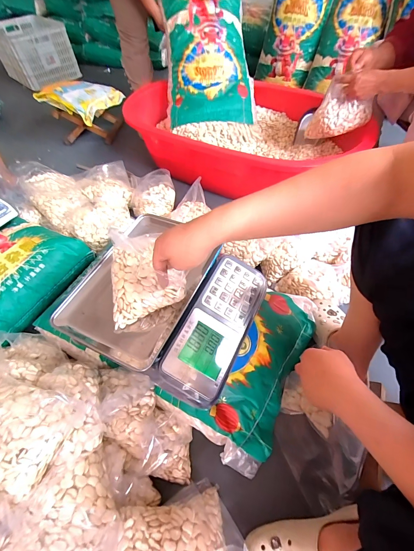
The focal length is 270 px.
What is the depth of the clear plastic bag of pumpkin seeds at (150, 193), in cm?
97.8
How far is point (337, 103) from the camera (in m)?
0.838
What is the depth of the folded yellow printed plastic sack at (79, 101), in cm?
139.6
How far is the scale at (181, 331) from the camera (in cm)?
58.5
